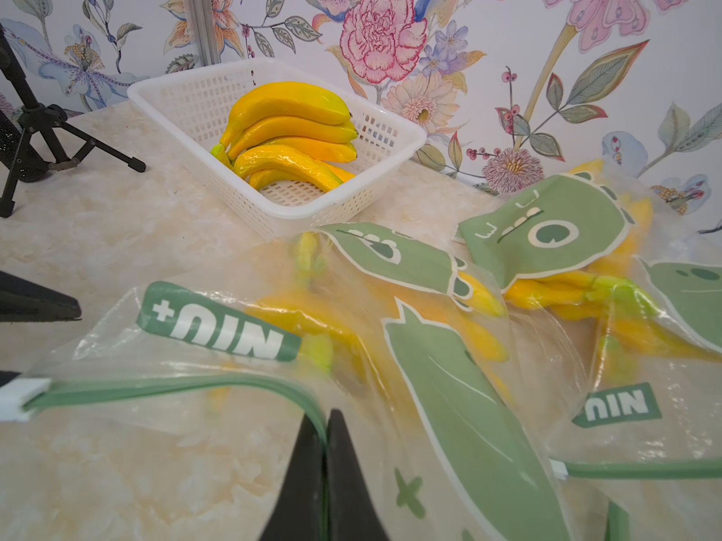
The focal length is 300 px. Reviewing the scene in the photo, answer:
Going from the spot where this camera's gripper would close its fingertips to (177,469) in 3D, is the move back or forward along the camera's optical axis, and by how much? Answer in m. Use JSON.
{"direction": "forward", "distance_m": 0.130}

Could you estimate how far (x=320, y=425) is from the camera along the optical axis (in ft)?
0.280

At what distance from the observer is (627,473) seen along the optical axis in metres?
0.267

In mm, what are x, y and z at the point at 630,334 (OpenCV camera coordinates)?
(226, 50, 285)

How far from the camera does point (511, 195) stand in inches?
21.84

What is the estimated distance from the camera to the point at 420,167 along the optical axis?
560mm

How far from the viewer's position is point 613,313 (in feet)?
0.961

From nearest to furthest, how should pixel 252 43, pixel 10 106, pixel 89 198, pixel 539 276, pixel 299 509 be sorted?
pixel 299 509 < pixel 539 276 < pixel 89 198 < pixel 10 106 < pixel 252 43

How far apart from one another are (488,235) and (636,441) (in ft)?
0.740

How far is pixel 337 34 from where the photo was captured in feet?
1.771

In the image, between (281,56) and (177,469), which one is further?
(281,56)

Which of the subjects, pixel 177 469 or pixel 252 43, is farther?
pixel 252 43

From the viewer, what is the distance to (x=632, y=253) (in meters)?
0.308

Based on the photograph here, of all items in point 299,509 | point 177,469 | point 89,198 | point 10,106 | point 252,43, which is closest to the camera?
point 299,509

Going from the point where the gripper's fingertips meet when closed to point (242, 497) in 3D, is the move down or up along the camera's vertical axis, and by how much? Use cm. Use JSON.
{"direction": "down", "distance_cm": 11.2}

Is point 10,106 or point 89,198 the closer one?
point 89,198

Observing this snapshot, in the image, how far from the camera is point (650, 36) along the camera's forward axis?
383 millimetres

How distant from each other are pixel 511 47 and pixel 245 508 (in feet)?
1.937

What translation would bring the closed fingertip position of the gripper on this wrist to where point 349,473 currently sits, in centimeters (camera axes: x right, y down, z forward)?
(0.7, -0.4, -2.6)

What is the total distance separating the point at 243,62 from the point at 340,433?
0.570 metres

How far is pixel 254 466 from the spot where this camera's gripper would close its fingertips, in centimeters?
18.8

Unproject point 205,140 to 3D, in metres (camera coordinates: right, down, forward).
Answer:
(-0.261, -0.203, 0.473)

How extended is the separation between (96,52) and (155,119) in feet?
1.200

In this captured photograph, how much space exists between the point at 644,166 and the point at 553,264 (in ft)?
0.883

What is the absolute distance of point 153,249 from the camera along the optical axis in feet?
1.142

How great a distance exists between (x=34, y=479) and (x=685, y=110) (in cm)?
74.3

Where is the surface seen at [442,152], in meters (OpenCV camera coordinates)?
(0.148, -0.207, 0.576)
